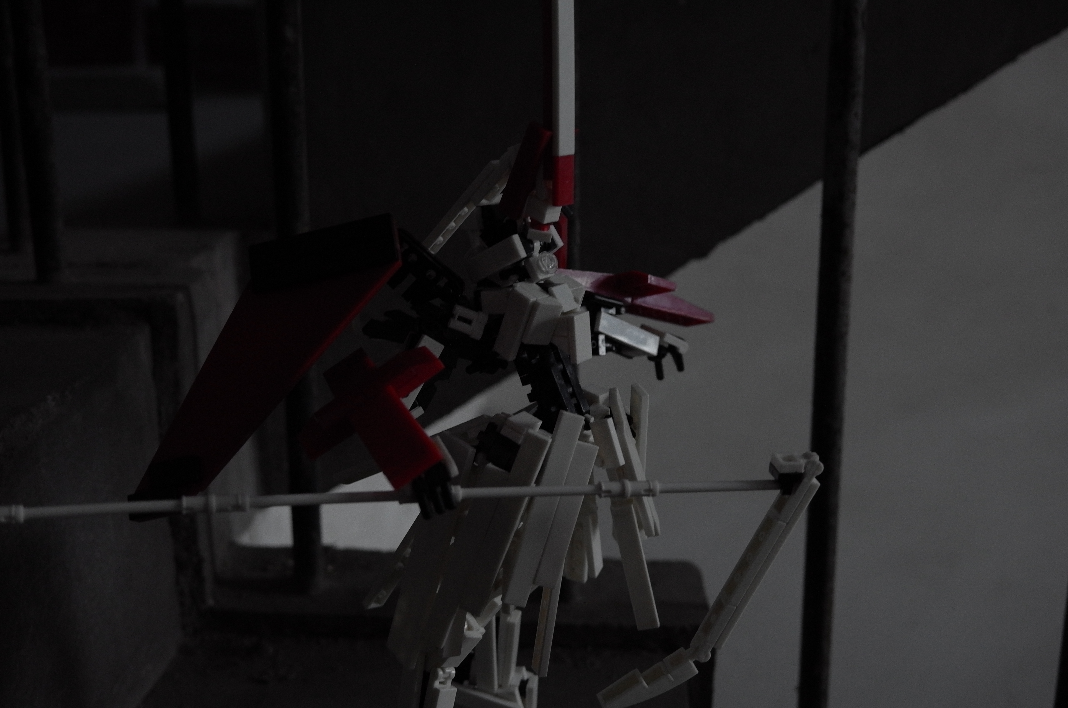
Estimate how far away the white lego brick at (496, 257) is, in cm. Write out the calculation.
Endpoints: (467, 272), (522, 244)
Physical span ≈ 2.1 cm
Apparent span = sqrt((522 - 467)^2 + (272 - 244)^2) = 62 px
Focal length ≈ 1300 px
Distance from the camera = focal length * physical span / apparent span = 1300 * 2.1 / 62 = 44.0 cm
